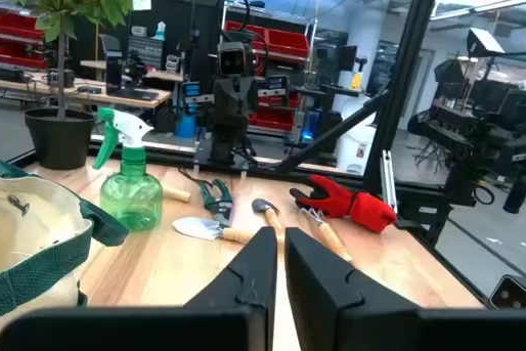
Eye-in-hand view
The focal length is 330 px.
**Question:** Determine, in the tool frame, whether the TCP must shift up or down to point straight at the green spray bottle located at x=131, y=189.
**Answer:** Down

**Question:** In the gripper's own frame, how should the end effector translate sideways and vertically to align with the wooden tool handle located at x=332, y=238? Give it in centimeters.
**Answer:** Right: 11.1 centimeters, down: 18.9 centimeters

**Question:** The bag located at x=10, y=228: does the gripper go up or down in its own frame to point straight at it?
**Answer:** Down

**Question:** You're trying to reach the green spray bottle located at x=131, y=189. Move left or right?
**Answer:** Left

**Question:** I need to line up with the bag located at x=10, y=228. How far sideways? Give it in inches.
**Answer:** Left: 7.9 inches

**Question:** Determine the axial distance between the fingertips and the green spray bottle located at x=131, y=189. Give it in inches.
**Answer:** 12.9 inches

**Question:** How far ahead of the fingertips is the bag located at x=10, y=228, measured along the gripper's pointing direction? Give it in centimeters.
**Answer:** 13.5 centimeters

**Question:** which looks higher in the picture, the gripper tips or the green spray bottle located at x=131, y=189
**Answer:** The green spray bottle located at x=131, y=189

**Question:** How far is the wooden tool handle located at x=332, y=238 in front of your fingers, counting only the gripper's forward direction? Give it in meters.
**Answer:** 0.349 meters

